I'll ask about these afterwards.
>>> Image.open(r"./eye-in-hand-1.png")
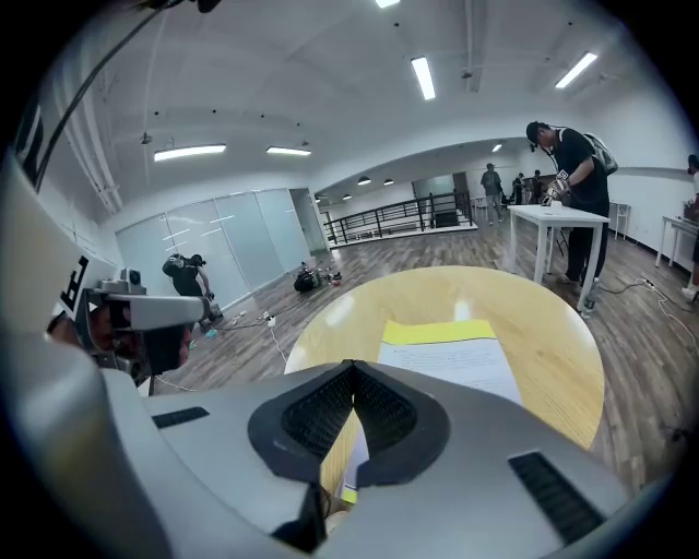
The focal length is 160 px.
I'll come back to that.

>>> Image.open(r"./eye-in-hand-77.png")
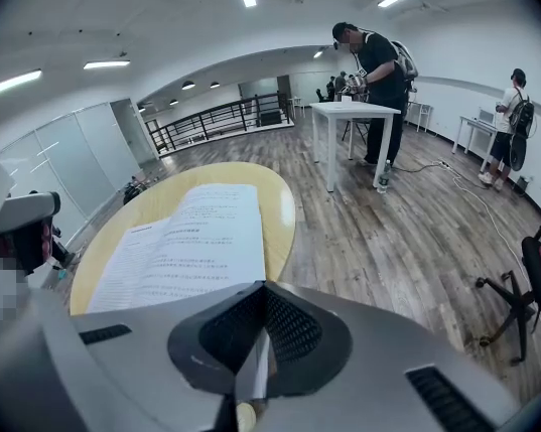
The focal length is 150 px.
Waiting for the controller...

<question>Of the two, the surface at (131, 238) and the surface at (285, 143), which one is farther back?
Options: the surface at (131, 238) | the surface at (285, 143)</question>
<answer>the surface at (285, 143)</answer>
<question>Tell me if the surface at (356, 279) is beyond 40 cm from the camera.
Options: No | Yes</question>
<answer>Yes</answer>
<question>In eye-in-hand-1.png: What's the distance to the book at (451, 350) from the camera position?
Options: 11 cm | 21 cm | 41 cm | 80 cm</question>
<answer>21 cm</answer>
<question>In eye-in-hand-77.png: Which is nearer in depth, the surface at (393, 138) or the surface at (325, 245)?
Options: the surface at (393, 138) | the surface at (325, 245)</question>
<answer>the surface at (325, 245)</answer>
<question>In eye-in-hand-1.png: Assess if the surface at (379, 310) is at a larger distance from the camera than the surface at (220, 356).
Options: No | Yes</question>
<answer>No</answer>
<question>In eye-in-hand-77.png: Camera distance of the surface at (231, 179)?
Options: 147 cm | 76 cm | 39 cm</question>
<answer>39 cm</answer>
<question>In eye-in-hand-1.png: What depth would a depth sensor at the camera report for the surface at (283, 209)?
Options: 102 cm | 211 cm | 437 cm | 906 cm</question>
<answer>437 cm</answer>
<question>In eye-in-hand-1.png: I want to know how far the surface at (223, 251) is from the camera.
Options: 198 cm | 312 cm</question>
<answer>312 cm</answer>
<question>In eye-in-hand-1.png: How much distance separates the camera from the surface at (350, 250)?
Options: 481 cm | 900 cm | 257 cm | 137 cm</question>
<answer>481 cm</answer>
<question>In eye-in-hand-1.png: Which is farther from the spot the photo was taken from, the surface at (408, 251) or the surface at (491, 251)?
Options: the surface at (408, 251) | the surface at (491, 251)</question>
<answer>the surface at (408, 251)</answer>
